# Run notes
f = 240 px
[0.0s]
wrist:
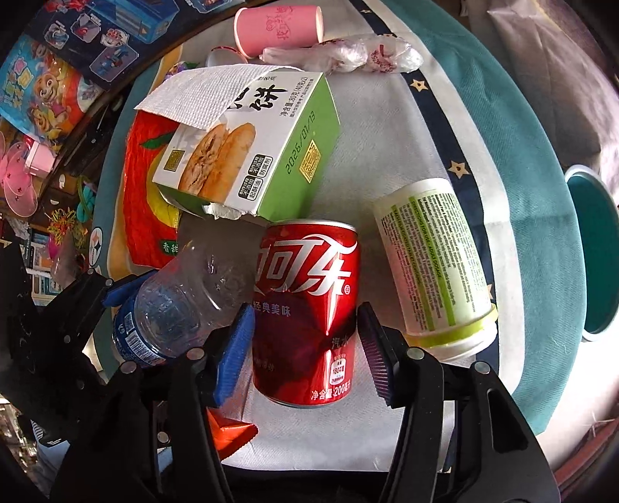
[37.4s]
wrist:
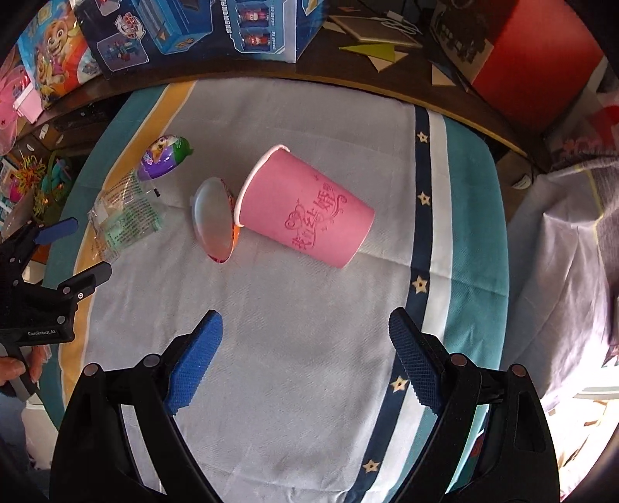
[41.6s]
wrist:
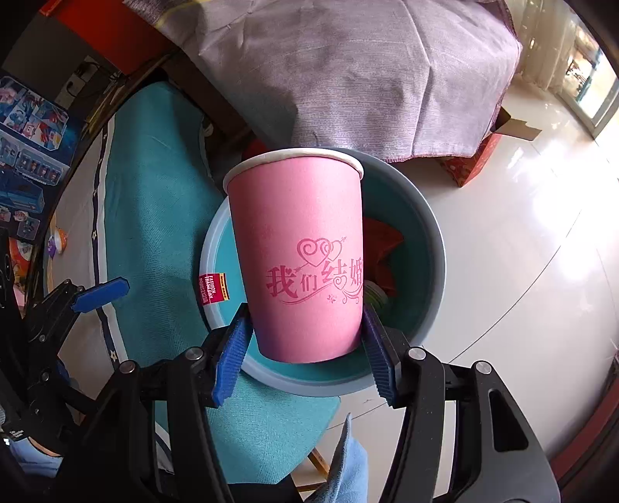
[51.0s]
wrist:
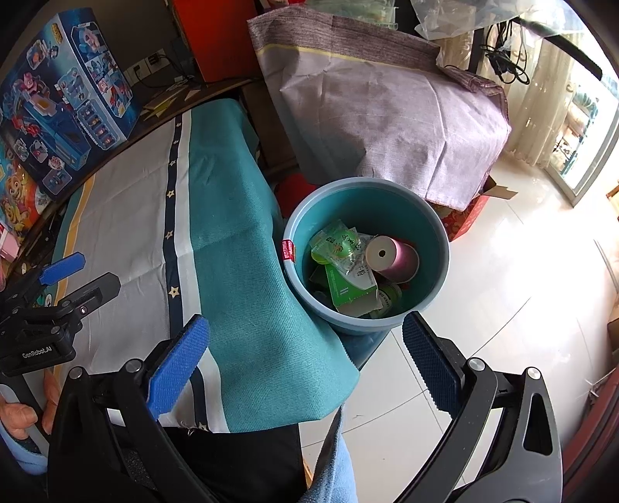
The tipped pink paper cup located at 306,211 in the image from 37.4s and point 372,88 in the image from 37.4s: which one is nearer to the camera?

Closer: the tipped pink paper cup located at 306,211 in the image from 37.4s

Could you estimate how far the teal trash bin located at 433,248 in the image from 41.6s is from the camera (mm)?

176 millimeters, roughly.

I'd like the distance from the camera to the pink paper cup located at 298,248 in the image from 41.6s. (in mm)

It's 87 millimeters away.

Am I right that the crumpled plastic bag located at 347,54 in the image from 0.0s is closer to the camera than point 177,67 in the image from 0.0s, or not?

yes

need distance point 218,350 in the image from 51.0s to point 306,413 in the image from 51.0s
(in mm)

It comes to 111 millimeters.

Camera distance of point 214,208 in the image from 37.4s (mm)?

Approximately 184 millimeters.

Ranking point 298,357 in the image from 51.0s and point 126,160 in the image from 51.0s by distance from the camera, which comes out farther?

Point 126,160 in the image from 51.0s, I'd say.

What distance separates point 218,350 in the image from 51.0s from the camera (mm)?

Depth: 221 millimeters.

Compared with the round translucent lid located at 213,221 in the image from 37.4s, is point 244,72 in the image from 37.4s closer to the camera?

no

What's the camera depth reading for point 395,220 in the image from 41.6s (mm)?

254 millimeters, roughly.

